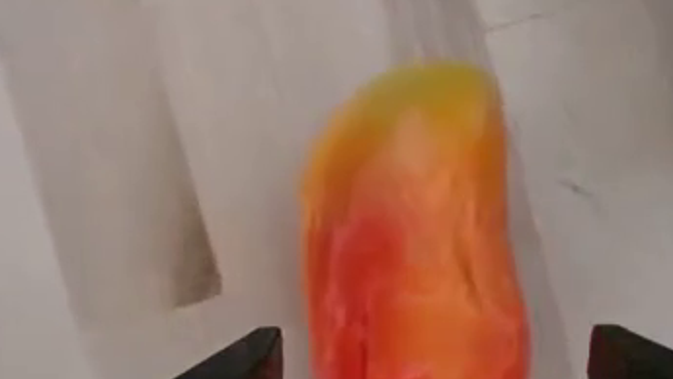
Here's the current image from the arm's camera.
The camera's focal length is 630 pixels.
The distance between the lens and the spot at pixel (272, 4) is 18.8 cm.
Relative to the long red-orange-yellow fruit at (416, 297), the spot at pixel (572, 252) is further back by 4.4 cm.
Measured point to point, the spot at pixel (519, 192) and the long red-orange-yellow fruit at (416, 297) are 6.3 cm apart.
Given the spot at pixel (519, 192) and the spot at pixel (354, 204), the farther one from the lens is the spot at pixel (519, 192).
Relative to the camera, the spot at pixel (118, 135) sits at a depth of 19.2 cm.
